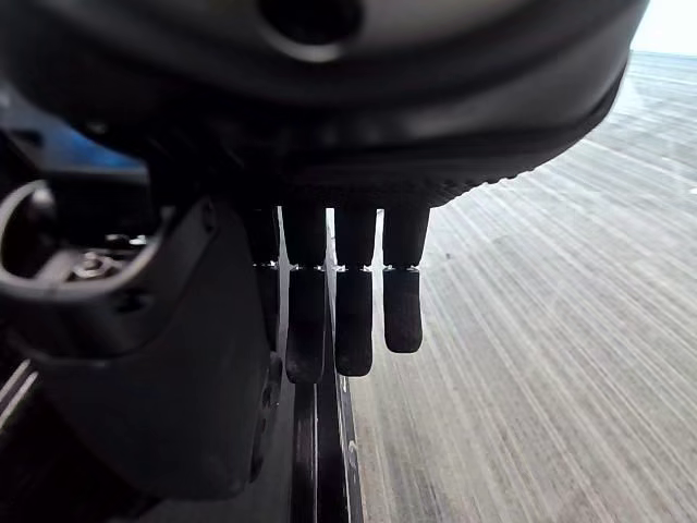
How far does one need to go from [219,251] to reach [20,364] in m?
0.033

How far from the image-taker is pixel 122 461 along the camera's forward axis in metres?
0.057

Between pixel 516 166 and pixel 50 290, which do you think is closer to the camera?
pixel 50 290

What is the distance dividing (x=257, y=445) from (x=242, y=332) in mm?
32

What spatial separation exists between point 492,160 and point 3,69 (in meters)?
0.077

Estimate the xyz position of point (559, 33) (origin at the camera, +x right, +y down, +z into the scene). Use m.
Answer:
(0.029, -0.033, 0.045)

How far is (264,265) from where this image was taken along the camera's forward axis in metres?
0.119

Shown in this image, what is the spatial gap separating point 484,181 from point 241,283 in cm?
5.6

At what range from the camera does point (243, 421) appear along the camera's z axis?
7.6 centimetres

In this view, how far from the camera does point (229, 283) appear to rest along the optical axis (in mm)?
67

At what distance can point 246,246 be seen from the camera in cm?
7.3

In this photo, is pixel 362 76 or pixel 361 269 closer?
pixel 362 76

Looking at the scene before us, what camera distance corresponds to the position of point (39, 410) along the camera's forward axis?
2.01 inches

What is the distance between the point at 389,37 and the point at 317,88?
1.2cm

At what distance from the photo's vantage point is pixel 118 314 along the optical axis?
0.153 ft

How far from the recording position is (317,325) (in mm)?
124

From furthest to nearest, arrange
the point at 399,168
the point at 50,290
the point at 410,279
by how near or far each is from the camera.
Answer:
1. the point at 410,279
2. the point at 399,168
3. the point at 50,290

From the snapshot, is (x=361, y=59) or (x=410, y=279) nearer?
(x=361, y=59)

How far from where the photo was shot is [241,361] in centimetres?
7.3

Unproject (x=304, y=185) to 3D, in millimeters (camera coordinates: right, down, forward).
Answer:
(-9, -19, 70)

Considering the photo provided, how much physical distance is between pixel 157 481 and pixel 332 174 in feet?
0.218

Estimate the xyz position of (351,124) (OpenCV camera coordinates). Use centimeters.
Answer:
(0.1, -2.4, 5.4)

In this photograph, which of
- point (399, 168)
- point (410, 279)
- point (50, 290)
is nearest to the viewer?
point (50, 290)
